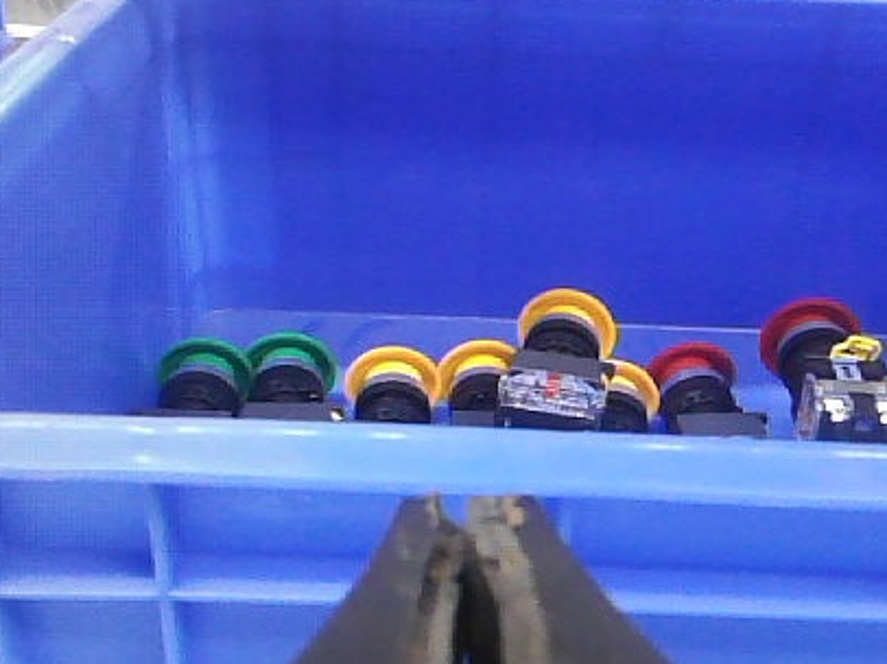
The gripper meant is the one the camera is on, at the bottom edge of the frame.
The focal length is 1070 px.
1. If the hand keeps moving straight where it points, how far until the fingertips are level with the blue crate located at [197, 451]? Answer in a sentence.
Along where the gripper points, the separation between its tips and the blue crate located at [197, 451] is 4.7 cm.
2. side-to-side offset of the blue crate located at [197, 451] from fingertips
Answer in a sentence.
Measured sideways from the fingers, the position of the blue crate located at [197, 451] is 3.8 cm left.
